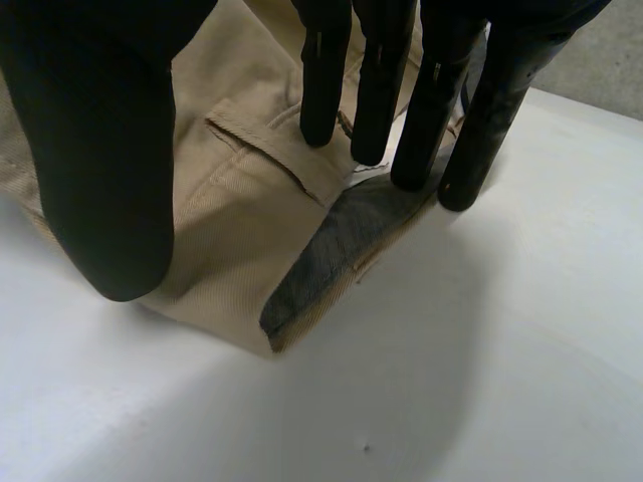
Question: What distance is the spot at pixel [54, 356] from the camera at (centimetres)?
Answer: About 18.0 cm.

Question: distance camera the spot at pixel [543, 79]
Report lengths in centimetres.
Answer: About 56.7 cm.

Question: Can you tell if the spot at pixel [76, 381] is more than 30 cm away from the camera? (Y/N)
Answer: N.

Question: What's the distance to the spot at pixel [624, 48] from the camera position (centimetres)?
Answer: About 50.0 cm.

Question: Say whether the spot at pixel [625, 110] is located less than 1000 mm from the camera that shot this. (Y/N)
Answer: Y.

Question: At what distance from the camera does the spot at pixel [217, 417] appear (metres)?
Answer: About 0.170 m.

